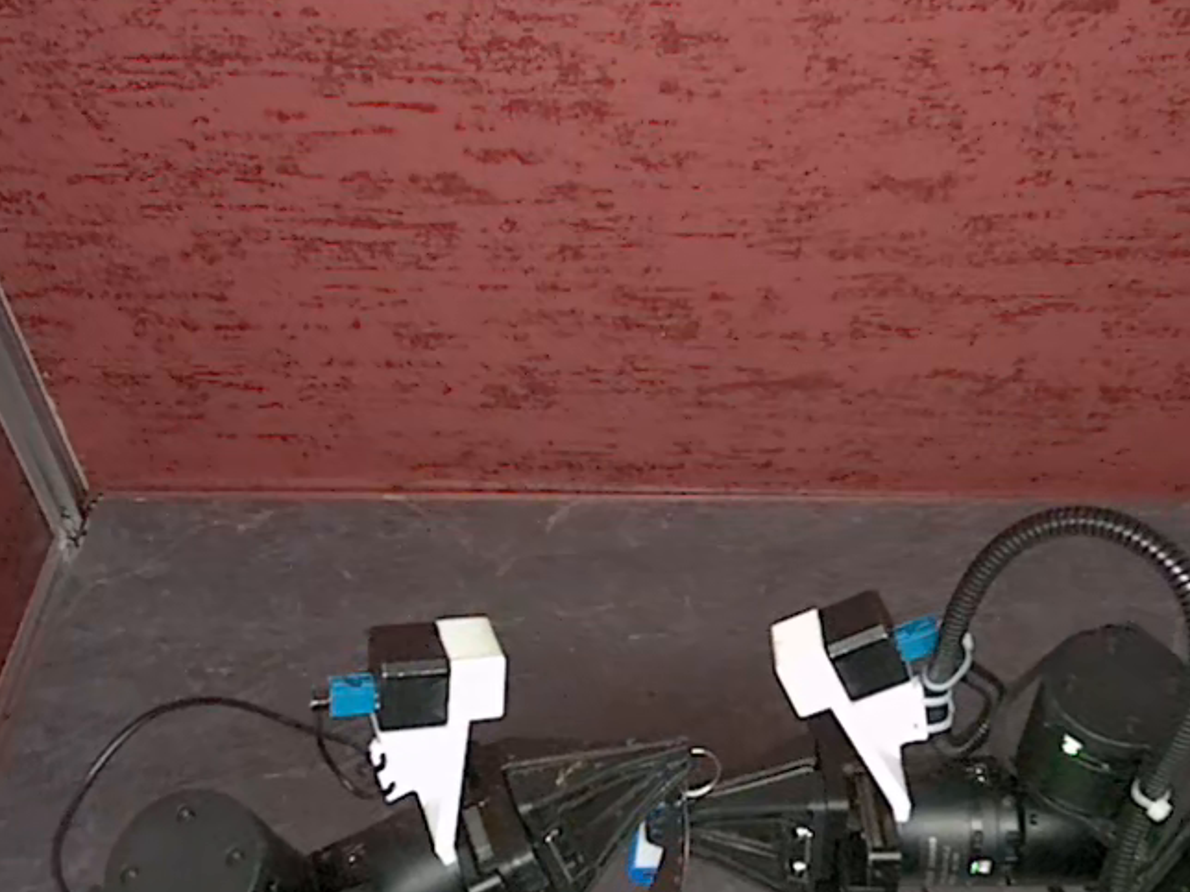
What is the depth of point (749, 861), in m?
0.585
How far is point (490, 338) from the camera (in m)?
1.128
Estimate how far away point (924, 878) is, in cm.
56.8
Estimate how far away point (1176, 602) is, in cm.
42.9
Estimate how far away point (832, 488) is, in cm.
126.6
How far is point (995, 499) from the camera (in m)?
1.259
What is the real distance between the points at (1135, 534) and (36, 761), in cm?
91.2
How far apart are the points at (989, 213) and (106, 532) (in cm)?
81.4
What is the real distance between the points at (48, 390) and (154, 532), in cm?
15.0
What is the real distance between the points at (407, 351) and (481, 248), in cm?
13.0
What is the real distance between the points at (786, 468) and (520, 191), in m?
0.368
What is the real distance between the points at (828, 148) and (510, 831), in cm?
67.1
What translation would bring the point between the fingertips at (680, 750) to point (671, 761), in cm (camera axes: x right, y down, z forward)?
-0.4, 0.4, -0.3
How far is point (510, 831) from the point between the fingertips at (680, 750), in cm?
8.9
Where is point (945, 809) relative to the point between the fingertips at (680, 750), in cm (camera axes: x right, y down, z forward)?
11.0, 2.4, -0.4
